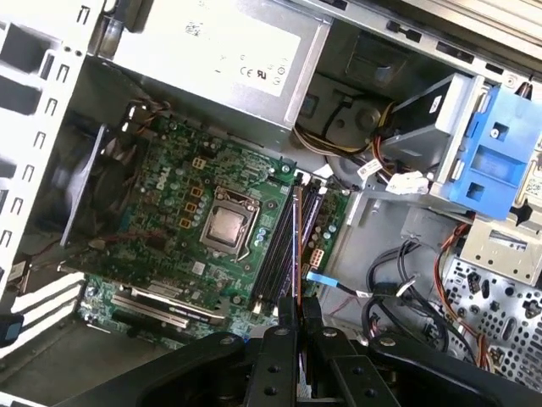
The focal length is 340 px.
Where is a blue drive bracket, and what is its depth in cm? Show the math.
Location: (501, 137)
Opposite edges: (472, 209), (518, 97)
Size in pixels = √((518 − 472)² + (209 − 97)²) = 121 px
Physical size ≈ 8.0 cm
Distance = focal length × physical size / size in pixels = 340 × 8.0 / 121 = 22.5 cm
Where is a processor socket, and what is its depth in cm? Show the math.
Location: (226, 232)
Opposite edges: (220, 251), (239, 194)
Size in pixels = √((239 − 220)² + (251 − 194)²) = 60 px
Physical size ≈ 6.7 cm
Distance = focal length × physical size / size in pixels = 340 × 6.7 / 60 = 38.0 cm
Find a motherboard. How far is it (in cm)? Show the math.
Location: (181, 266)
Opposite edges: (166, 345), (240, 143)
Size in pixels = √((240 − 166)² + (345 − 143)²) = 215 px
Physical size ≈ 24.4 cm
Distance = focal length × physical size / size in pixels = 340 × 24.4 / 215 = 38.6 cm
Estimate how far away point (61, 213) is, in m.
0.232
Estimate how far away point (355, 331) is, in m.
0.381
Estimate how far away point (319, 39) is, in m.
0.226
